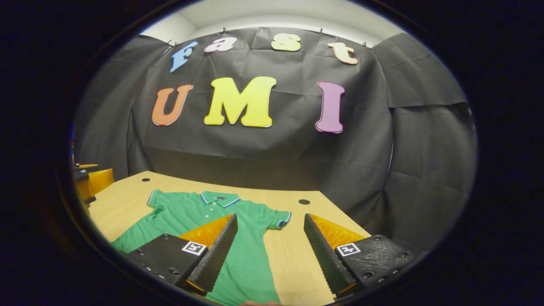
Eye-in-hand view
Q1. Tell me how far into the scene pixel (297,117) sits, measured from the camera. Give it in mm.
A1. The depth is 611 mm.

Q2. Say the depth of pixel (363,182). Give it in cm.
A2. It's 62.6 cm away.

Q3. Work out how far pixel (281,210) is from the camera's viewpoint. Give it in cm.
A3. Close to 50.0 cm.

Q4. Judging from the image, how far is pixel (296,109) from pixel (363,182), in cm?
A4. I get 57.3 cm.

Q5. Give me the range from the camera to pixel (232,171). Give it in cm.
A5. About 66.3 cm from the camera.

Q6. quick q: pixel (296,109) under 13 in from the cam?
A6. no

